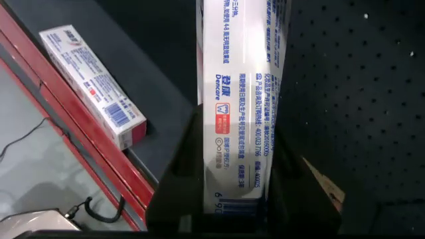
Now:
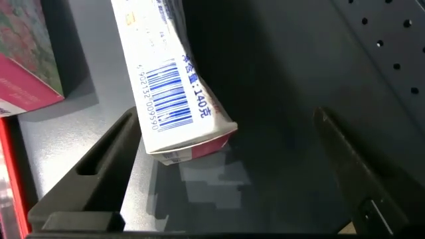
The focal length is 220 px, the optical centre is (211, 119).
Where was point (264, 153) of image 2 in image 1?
hidden
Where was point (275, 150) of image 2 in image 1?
hidden
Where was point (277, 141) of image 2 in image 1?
hidden
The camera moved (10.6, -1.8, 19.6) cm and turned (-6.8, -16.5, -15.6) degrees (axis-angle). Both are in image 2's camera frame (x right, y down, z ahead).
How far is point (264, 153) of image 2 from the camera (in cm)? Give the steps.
Match in image 1: hidden, so can't triangulate
Estimated depth ≈ 16.2 cm
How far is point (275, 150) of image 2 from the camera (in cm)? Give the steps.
Match in image 1: hidden, so can't triangulate
Estimated depth ≈ 16.3 cm
